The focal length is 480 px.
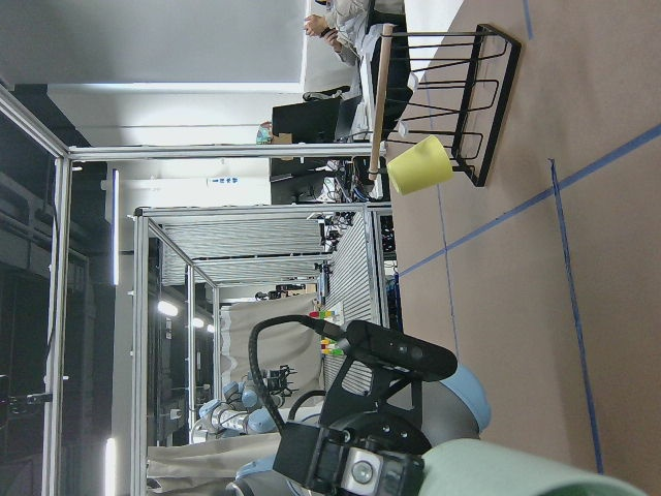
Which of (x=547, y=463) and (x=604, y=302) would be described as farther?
(x=604, y=302)

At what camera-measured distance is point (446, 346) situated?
39.90 inches

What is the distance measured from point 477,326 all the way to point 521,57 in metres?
0.446

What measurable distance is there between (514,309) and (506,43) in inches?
15.20

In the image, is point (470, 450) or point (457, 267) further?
point (457, 267)

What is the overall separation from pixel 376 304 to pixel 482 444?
72.69 inches

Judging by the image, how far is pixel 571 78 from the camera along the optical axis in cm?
55.0

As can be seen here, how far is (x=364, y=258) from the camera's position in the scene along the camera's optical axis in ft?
6.939

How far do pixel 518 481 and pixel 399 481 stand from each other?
72 millimetres

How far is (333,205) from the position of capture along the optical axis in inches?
81.21

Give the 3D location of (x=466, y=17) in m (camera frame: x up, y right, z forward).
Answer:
(0.398, 0.234, 0.829)

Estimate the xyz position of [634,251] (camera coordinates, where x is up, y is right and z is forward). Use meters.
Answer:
(-0.005, 0.297, 0.468)

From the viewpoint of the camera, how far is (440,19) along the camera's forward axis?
995mm

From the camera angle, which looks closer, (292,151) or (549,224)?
(549,224)

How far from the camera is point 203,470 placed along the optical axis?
1725 mm

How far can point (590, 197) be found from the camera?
0.530 meters

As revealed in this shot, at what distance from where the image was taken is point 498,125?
2.388 ft

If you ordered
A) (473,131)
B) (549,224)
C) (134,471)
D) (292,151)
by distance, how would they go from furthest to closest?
(134,471) → (292,151) → (473,131) → (549,224)

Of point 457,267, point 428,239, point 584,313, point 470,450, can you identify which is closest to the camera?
point 470,450

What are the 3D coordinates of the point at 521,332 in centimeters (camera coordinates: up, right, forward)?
(-12.5, 27.6, 69.7)

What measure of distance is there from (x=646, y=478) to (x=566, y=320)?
0.183m

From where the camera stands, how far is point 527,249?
2.192ft

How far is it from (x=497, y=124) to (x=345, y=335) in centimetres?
50.4
